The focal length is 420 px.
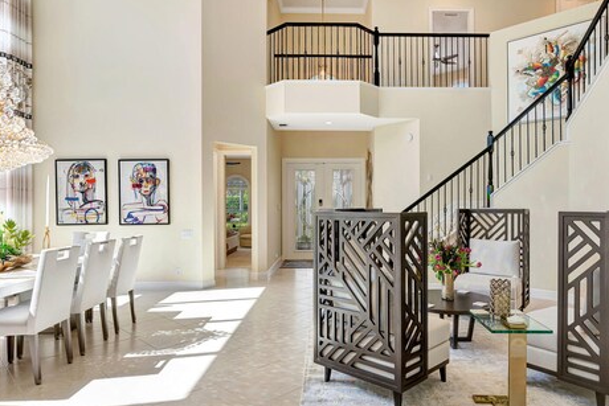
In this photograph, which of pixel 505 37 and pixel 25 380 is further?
pixel 505 37

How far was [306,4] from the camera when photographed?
10144 millimetres

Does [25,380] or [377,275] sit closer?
[377,275]

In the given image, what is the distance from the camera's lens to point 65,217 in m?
6.84

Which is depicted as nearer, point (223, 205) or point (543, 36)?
point (543, 36)

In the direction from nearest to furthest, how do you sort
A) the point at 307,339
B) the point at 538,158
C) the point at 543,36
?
the point at 307,339, the point at 538,158, the point at 543,36

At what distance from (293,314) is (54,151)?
15.0ft

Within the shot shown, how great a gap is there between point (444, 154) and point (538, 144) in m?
1.57

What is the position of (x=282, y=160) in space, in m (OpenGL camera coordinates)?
(-0.50, 1.01, -10.18)

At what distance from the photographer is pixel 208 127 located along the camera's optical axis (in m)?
6.86

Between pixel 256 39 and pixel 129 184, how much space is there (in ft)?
10.8

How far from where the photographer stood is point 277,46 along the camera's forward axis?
330 inches

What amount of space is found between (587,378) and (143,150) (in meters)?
6.38

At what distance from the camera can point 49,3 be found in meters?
6.88

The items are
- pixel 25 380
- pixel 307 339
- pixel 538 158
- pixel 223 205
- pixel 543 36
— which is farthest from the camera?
pixel 223 205

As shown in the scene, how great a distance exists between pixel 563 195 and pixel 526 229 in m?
1.07

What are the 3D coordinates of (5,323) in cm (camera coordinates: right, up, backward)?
(-220, -90, -328)

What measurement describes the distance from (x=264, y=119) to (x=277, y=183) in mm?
2136

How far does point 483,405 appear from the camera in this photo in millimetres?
2697

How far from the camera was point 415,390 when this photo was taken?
9.61 feet

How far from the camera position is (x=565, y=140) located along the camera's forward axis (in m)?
5.32

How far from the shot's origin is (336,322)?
10.0 feet

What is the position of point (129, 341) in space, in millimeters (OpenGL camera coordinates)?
(-1708, -1367, -4244)
